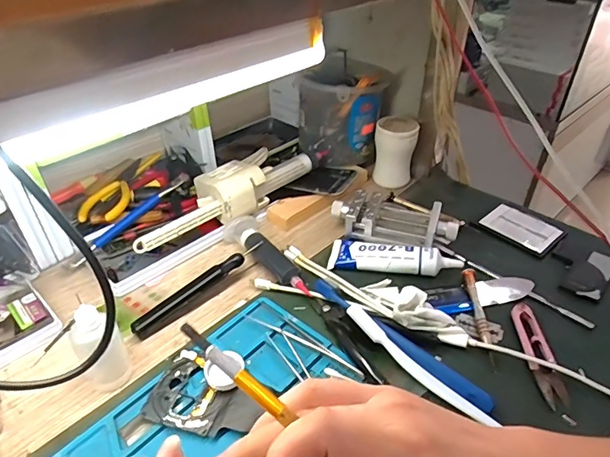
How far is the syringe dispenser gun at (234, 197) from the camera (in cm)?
54.1
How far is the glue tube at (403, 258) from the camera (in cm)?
48.9
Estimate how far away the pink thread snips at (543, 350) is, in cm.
40.0
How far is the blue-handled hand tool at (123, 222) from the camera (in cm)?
51.9
